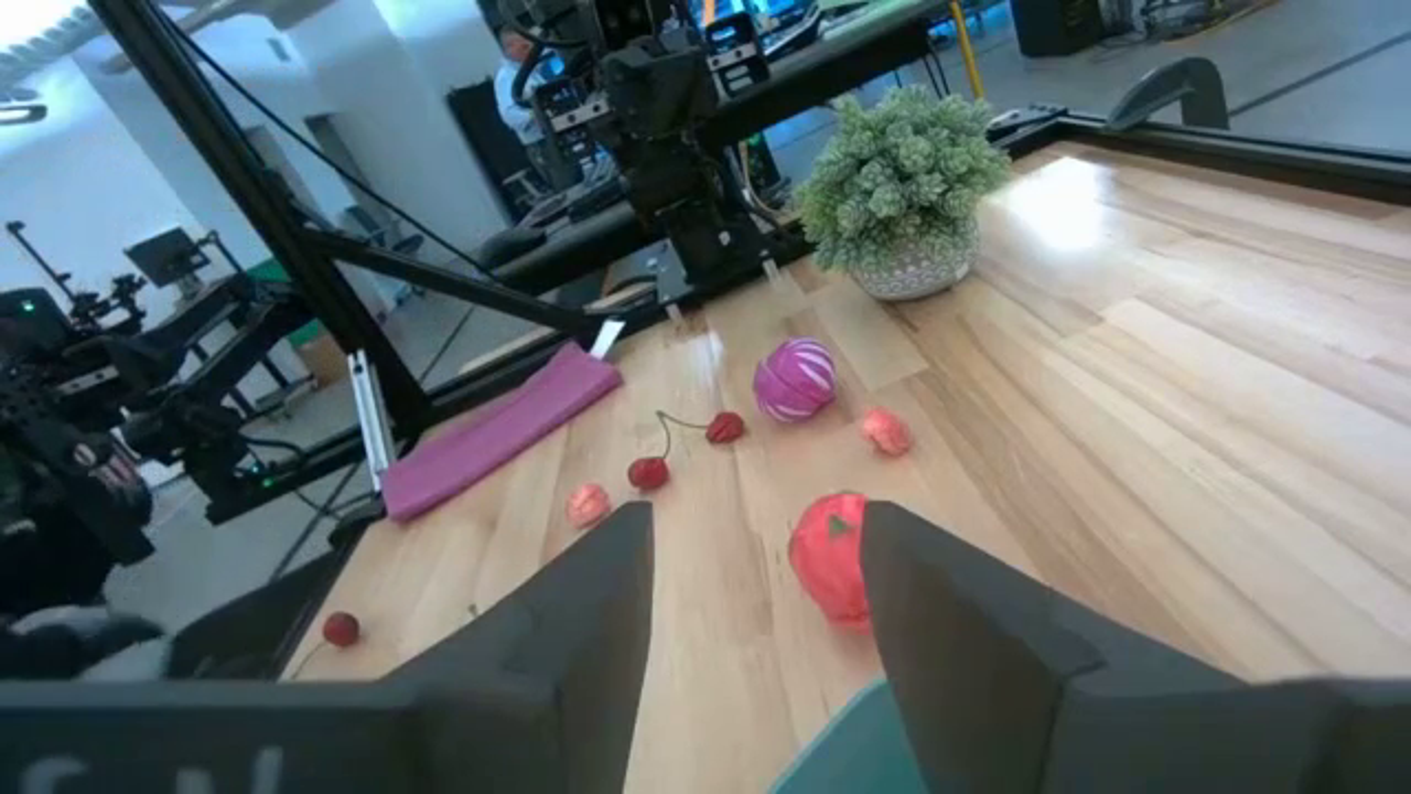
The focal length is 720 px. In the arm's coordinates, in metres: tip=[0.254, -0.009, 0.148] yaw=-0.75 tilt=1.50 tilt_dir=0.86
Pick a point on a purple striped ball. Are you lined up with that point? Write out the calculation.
Purple striped ball: pixel (790, 373)
Spot straight below the gripper: below the picture
Error right in the picture ≈ -0.011 m
Error up in the picture ≈ 0.318 m
Picture right, in the arm's axes = (cos(yaw), sin(yaw)) = (cos(-0.75), sin(-0.75)) = (0.732, -0.682)
Picture up, in the arm's axes = (-sin(yaw), cos(yaw)) = (0.682, 0.732)
Move = error right × picture right + error up × picture up = -0.011 × (0.732, -0.682) + 0.318 × (0.682, 0.732) = (0.209, 0.240) m
Goal = tip + move = (0.254, -0.009) + (0.209, 0.240) = (0.463, 0.231) m
Length of the move = √(0.209² + 0.240²) = 0.318 m
Lined up (within 0.02 m)? 0.318 ≥ 0.02, so no
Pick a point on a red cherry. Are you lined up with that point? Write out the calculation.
Red cherry: pixel (340, 625)
Spot straight below the gripper: below the picture
Error right in the picture ≈ -0.337 m
Error up in the picture ≈ 0.262 m
Picture right, in the arm's axes = (cos(yaw), sin(yaw)) = (cos(-0.75), sin(-0.75)) = (0.732, -0.682)
Picture up, in the arm's axes = (-sin(yaw), cos(yaw)) = (0.682, 0.732)
Move = error right × picture right + error up × picture up = -0.337 × (0.732, -0.682) + 0.262 × (0.682, 0.732) = (-0.068, 0.422) m
Goal = tip + move = (0.254, -0.009) + (-0.068, 0.422) = (0.186, 0.413) m
Length of the move = √((-0.068)² + 0.422²) = 0.427 m
Lined up (within 0.02 m)? 0.427 ≥ 0.02, so no
